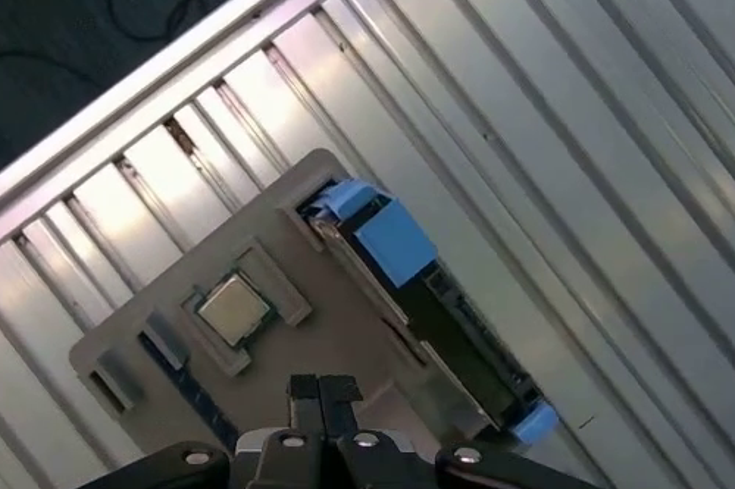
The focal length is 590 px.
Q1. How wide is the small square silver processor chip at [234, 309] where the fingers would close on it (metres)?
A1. Around 0.034 metres.

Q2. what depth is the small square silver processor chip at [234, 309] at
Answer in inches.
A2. Around 13.7 inches.

